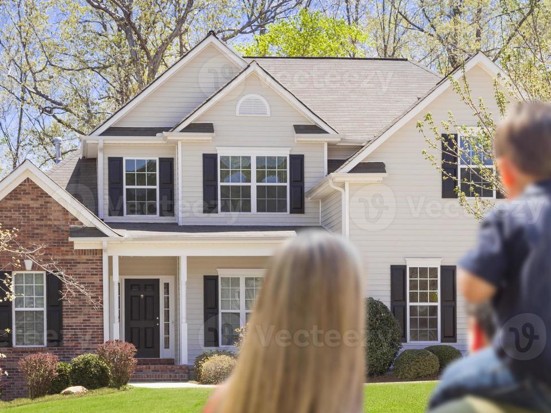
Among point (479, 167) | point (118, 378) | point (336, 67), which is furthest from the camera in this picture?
point (336, 67)

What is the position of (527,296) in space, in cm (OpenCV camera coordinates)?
(51, 18, 159)

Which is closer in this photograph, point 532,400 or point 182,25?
point 532,400

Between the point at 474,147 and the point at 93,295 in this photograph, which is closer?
the point at 474,147

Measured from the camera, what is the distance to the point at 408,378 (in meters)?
16.8

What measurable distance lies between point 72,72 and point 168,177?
10266mm

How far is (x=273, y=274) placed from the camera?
1.75 metres

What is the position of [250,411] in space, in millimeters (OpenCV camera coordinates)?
(-57, 462, 1755)

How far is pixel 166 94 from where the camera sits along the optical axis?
21012 mm

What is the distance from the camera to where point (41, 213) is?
709 inches

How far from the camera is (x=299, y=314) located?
1.71m

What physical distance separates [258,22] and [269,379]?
1088 inches

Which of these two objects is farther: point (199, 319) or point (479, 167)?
point (199, 319)

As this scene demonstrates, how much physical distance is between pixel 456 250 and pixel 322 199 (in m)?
3.61

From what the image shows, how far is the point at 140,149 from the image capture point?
67.8 ft

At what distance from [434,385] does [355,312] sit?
1335 centimetres

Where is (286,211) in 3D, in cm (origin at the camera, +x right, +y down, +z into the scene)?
(28, 14, 2056)

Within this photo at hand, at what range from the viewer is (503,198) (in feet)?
56.8

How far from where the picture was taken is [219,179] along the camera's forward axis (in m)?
20.3

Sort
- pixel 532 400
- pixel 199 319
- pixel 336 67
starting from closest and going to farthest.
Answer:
pixel 532 400
pixel 199 319
pixel 336 67

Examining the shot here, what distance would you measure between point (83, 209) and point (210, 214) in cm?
351

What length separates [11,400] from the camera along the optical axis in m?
17.0

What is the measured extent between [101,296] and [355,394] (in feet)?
55.7
